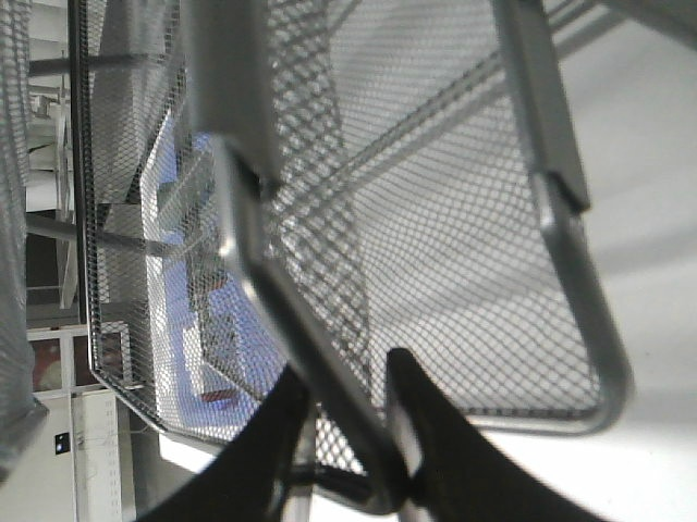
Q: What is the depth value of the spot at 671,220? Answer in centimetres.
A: 15.1
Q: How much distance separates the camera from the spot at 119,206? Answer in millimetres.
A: 297
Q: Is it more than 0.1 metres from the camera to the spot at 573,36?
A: Yes.
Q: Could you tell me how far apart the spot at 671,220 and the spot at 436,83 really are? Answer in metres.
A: 0.106
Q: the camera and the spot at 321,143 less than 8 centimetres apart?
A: No.
